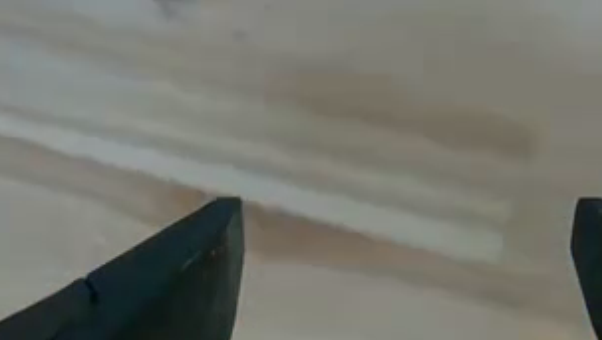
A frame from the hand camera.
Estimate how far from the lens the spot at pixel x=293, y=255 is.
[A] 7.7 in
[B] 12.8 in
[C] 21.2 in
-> A
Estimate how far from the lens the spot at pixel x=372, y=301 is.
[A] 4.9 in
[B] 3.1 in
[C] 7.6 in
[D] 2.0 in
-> C
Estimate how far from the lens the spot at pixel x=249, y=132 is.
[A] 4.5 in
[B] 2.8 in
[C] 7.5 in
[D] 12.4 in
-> C
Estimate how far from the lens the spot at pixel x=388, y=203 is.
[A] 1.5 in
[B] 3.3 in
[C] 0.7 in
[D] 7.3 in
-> D
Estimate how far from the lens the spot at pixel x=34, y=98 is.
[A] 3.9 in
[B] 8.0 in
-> B
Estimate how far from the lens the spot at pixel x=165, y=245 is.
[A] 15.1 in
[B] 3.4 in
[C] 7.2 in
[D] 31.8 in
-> B
